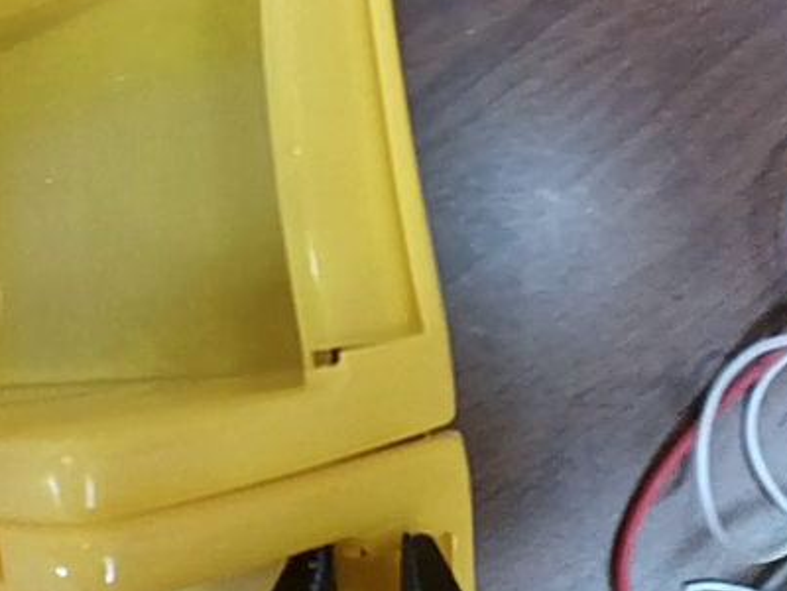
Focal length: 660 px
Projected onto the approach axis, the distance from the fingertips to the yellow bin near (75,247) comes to 0.067 meters.
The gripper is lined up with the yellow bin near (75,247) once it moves 0.069 meters to the left and 0.020 meters up.
